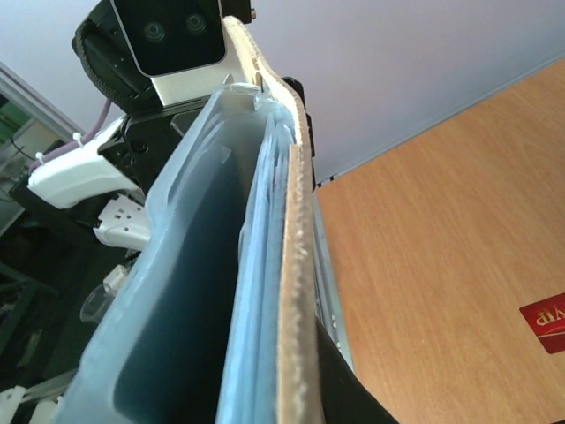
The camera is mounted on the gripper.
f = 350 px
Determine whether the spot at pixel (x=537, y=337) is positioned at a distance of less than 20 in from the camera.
Yes.
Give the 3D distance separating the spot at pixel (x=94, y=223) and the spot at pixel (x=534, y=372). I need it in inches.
That's roughly 20.9 in.
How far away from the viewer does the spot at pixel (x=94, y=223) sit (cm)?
It's roughly 45.1 cm from the lens.
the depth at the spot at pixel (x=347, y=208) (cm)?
64.0 cm from the camera.
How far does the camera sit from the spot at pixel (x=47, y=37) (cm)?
About 56.5 cm.
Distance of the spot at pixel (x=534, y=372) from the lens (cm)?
Looks like 34.5 cm.
